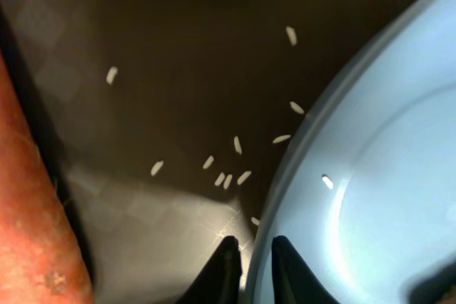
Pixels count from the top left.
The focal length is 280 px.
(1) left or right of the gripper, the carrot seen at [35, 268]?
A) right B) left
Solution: B)
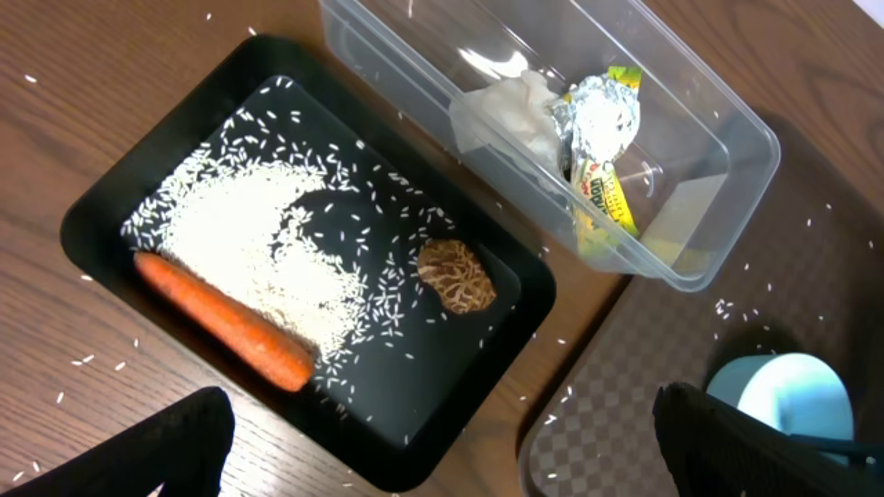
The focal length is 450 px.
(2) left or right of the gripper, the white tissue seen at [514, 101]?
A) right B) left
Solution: A)
